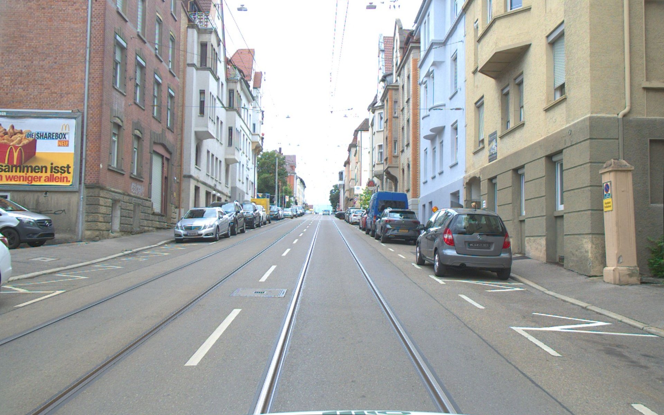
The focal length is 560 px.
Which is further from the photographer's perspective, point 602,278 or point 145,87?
point 145,87

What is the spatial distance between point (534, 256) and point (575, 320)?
8327 mm

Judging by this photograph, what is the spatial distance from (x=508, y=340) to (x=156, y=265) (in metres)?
10.3

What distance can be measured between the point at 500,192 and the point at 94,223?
603 inches

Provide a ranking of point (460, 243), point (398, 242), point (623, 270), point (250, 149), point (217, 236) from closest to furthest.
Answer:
point (623, 270) < point (460, 243) < point (217, 236) < point (398, 242) < point (250, 149)

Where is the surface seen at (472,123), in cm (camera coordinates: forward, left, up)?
(2357, -572, 322)

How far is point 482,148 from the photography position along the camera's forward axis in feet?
72.0

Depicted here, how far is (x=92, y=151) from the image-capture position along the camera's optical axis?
21902mm

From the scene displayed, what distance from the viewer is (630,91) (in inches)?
512

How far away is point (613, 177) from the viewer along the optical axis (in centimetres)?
1198

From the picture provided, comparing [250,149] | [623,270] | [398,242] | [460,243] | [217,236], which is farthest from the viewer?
[250,149]

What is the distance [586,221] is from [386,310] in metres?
7.01

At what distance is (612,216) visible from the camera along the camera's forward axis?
12014 mm

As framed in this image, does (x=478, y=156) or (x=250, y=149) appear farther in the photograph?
(x=250, y=149)

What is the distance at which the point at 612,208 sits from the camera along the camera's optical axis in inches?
473

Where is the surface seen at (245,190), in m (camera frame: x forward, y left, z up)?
(62.20, 10.23, 1.51)

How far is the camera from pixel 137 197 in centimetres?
2587

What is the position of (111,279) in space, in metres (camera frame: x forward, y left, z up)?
(11.55, 4.67, -1.48)

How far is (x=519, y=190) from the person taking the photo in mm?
18178

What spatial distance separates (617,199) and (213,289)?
8537 millimetres

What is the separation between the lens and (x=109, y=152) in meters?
22.8

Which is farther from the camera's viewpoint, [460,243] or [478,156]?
[478,156]

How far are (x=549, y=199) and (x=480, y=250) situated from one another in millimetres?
3830
